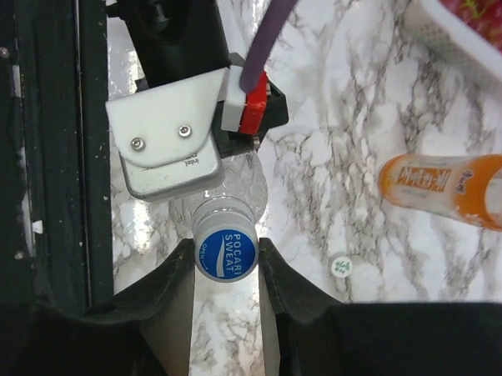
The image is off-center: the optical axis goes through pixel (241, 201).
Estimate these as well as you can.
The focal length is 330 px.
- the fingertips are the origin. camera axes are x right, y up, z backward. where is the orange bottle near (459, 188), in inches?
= 7.3, 1.2, -4.7
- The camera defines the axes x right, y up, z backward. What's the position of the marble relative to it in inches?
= 6.4, 5.0, -16.1
